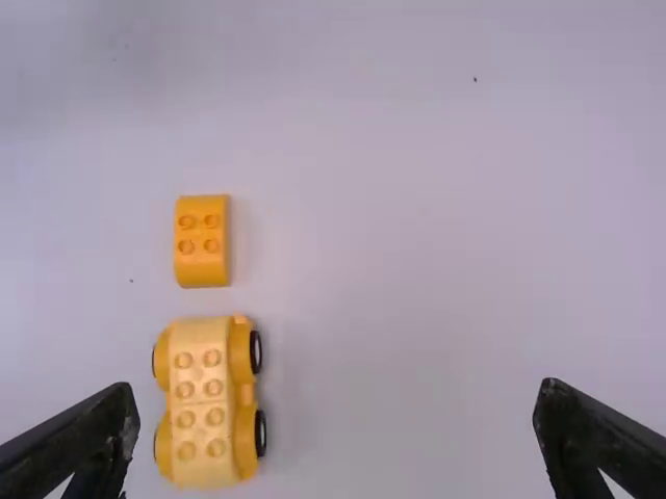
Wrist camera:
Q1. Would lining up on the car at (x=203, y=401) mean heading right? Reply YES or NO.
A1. NO

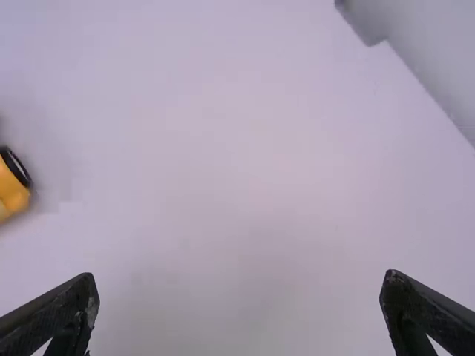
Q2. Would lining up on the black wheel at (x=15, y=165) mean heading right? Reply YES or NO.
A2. NO

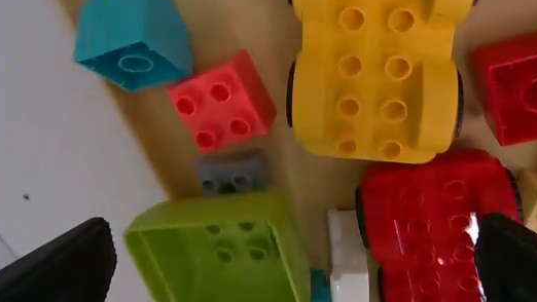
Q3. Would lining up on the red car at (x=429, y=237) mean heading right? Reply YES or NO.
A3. YES

